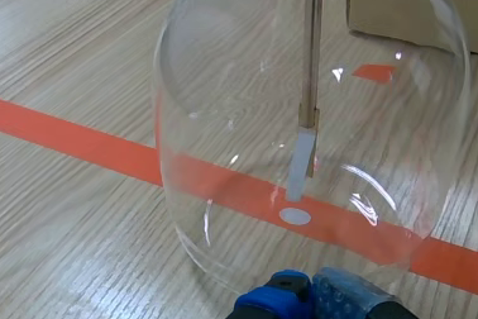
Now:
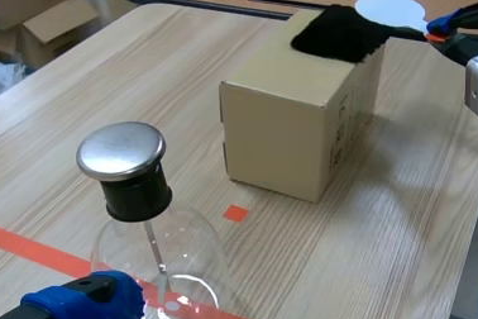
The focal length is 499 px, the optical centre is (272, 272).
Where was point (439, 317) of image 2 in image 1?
out of view
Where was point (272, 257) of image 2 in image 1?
[466, 137]
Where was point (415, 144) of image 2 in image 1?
out of view
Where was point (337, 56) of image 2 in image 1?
out of view
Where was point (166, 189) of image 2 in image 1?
out of view
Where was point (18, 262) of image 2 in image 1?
out of view
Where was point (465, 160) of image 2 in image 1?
out of view
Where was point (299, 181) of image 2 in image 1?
out of view
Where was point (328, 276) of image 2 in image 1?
out of view
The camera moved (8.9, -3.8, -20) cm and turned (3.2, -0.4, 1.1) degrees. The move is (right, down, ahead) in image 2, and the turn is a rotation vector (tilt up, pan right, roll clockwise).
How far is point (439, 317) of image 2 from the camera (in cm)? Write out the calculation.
In image 1: out of view, so can't triangulate
Depth ≈ 38.1 cm
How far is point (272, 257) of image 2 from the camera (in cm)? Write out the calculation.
In image 1: (466, 137)
Lens distortion: small
Corrected for the turn = (466, 137) rotated by (-3.2, 0.4, -1.1) degrees = (465, 163)
Parallax in x = 465 − 272 = 193 px
Pixels from centre = 465 − 272 = 193 px
Depth = (focal length × move right − pixels from centre × move ahead) / parallax = (499 × 8.9 − 193 × (-20)) / 193 = (4441.1 − (-3860)) / 193 = 8301.1 / 193 = 43.0 cm
